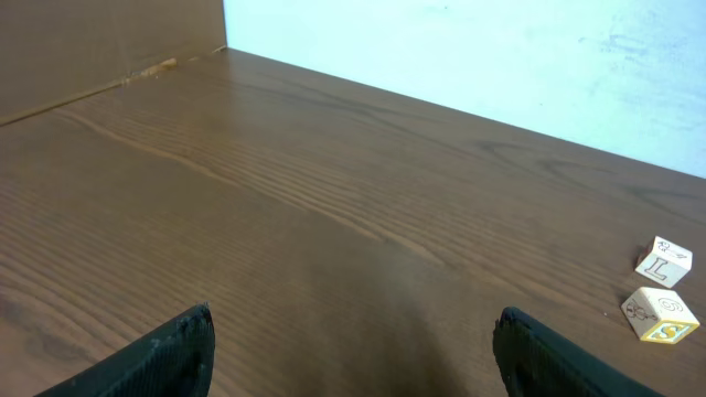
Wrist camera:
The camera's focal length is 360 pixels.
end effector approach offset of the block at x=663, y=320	5.0 in
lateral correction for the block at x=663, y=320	Right 9.1 in
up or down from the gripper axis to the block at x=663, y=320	Down
